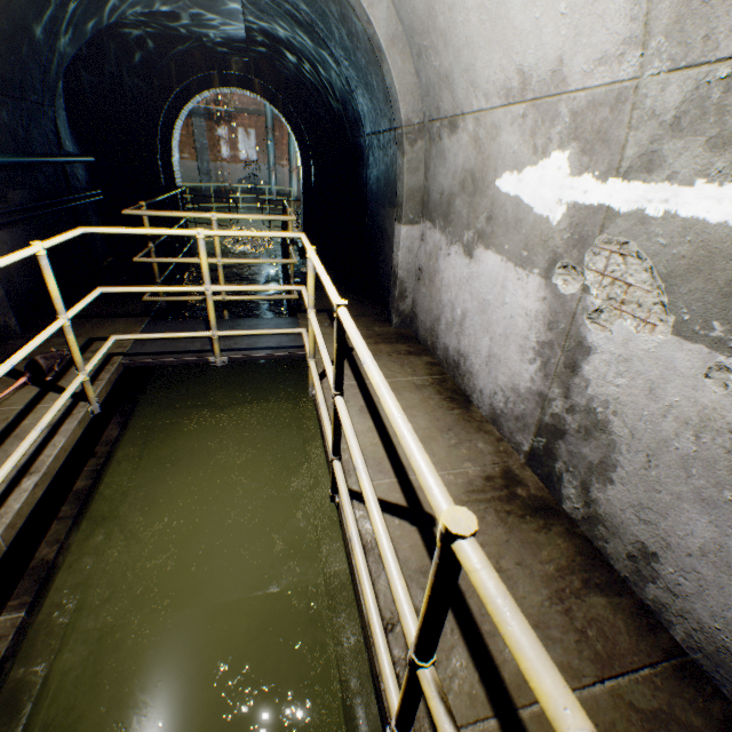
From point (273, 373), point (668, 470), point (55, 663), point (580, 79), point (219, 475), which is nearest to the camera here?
point (668, 470)

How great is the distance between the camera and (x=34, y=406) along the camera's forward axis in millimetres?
2883

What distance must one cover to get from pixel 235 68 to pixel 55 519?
9847 millimetres

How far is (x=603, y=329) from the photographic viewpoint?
196 cm

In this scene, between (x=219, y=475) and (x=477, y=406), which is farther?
(x=219, y=475)

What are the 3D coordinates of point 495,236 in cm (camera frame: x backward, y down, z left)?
(-281, -100, -100)

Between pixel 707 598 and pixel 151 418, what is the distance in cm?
474

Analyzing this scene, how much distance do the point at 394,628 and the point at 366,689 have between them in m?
0.87

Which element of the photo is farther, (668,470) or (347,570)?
(347,570)

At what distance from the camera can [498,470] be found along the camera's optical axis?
8.52 ft

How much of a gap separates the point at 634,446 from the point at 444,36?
317cm

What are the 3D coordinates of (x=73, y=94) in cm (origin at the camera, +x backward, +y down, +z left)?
(-659, -489, 526)

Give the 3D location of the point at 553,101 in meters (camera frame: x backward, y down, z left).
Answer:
(-2.06, -1.49, -1.05)

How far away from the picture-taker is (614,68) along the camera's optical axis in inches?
65.9

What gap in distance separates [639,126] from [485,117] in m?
1.35

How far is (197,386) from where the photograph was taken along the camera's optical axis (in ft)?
16.6

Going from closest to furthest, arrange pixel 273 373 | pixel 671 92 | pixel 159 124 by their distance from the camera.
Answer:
pixel 671 92 < pixel 273 373 < pixel 159 124

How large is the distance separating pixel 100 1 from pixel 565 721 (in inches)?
301

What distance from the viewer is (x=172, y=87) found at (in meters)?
8.34

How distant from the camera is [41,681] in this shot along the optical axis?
209 cm

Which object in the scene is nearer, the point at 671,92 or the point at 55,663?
the point at 671,92

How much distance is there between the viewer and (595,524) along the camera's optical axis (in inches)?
82.9

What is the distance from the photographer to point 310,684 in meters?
2.26
